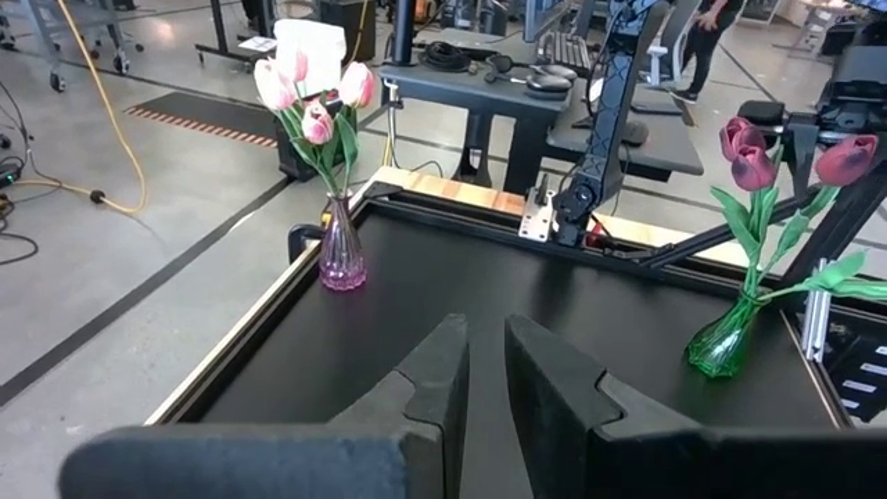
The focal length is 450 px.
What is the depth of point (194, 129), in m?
2.941
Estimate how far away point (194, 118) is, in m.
3.076
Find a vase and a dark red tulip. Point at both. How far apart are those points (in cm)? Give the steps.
Vase: at (343, 268), depth ≈ 63.7 cm
Dark red tulip: at (846, 160), depth ≈ 41.1 cm
Gap in the image plane ≈ 52.8 cm
Depth gap = 63.7 - 41.1 = 22.6 cm
Straight-line distance = √(gap in the image plane² + depth gap²) = √(52.8² + 22.6²) = 57.4 cm
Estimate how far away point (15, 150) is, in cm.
248.7
